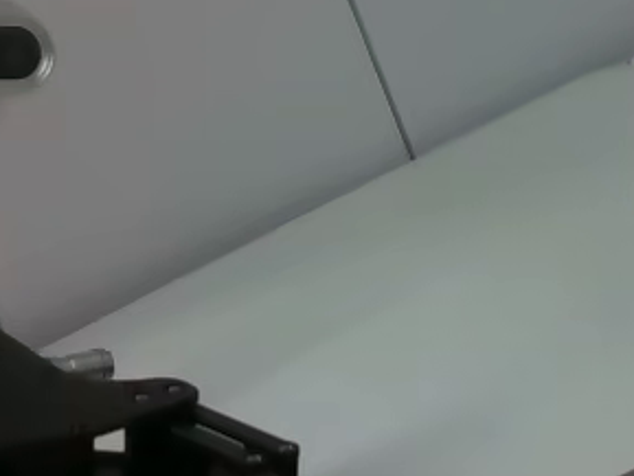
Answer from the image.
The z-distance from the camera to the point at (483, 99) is 92 cm.
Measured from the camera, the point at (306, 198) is 90 cm away.
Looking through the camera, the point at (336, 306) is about 71 cm away.
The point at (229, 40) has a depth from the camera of 86 cm.
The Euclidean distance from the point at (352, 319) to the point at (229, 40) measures 25 cm.
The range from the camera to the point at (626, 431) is 49 cm.
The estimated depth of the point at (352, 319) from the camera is 69 cm.
